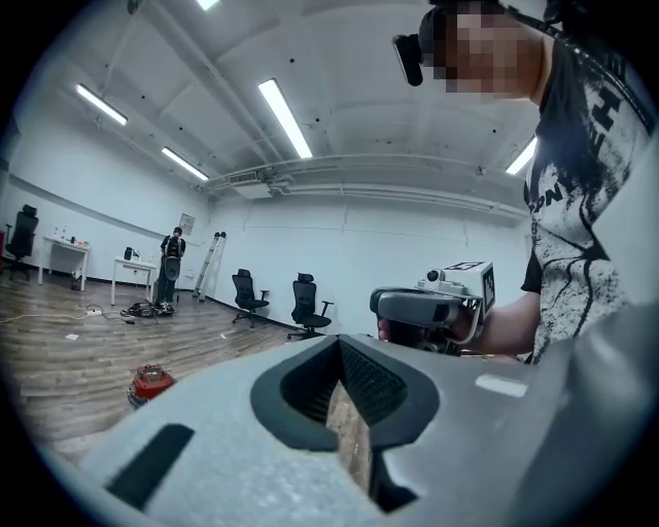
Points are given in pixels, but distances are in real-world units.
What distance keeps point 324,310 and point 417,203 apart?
9.367 feet

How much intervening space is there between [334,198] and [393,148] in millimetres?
1655

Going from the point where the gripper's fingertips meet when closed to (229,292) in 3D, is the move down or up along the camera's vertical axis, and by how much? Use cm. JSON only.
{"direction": "down", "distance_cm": 79.3}

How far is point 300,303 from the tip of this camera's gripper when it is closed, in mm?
2620

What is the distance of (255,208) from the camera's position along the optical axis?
3824 mm

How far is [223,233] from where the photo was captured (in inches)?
151.45

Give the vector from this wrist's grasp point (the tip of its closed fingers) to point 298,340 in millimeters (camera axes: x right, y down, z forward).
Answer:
(-658, 1353, 2411)

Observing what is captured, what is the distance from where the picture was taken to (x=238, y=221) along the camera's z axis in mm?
3890

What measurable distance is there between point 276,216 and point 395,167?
9.456 ft

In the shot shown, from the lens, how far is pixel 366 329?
274.4 cm

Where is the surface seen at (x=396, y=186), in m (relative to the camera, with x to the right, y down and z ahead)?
(1.063, -1.267, 2.440)

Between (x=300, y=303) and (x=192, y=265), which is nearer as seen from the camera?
(x=300, y=303)

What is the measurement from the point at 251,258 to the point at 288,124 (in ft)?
9.822

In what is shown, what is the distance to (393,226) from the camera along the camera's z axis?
9.713 ft

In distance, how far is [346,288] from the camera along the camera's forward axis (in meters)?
2.946

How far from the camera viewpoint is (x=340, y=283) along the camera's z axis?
2990 millimetres

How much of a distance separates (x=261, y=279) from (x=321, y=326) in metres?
1.890

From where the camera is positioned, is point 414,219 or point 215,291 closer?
point 414,219

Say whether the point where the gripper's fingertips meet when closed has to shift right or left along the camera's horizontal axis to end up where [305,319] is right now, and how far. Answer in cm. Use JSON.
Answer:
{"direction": "left", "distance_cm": 49.9}

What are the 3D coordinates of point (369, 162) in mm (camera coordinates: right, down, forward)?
(681, -1973, 2793)

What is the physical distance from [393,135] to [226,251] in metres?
4.855

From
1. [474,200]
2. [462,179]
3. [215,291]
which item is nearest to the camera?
[474,200]

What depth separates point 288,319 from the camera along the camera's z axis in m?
3.090

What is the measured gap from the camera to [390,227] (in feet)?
9.742

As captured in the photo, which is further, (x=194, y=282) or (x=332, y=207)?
(x=194, y=282)

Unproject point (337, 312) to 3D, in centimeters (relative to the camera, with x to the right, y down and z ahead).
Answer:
(4.0, 100.6, 290.7)

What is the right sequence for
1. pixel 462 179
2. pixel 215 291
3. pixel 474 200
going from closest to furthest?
pixel 474 200 < pixel 462 179 < pixel 215 291
